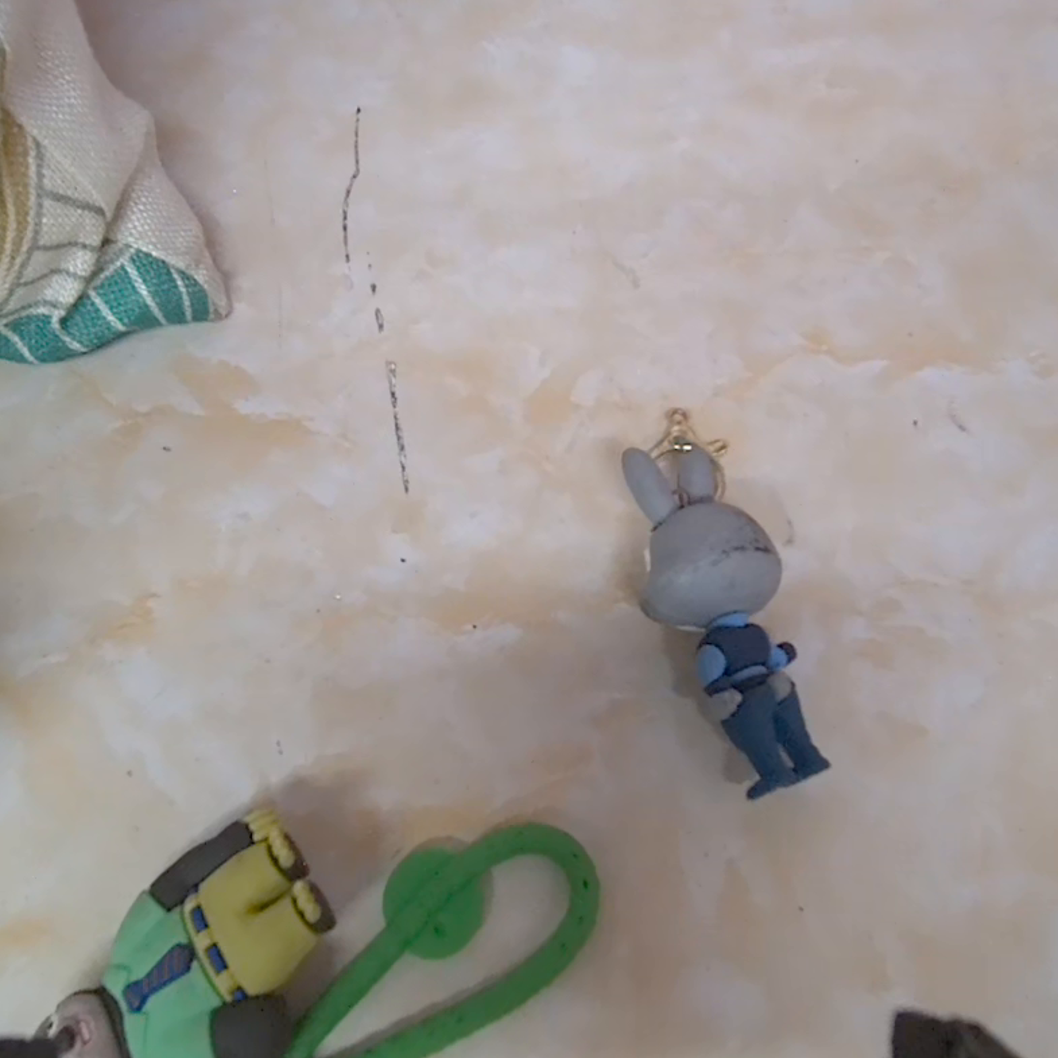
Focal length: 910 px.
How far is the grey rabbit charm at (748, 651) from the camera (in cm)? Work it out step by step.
Actual size ≈ 8.4 cm
Opposite edges: (637, 449), (816, 775)
Size in the image = √((816 - 637)² + (775 - 449)²) = 372 px
Depth = focal length × actual size / size in the image = 910 × 8.4 / 372 = 20.5 cm
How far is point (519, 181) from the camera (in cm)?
30.5
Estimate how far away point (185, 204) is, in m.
0.278
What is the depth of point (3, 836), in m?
0.216
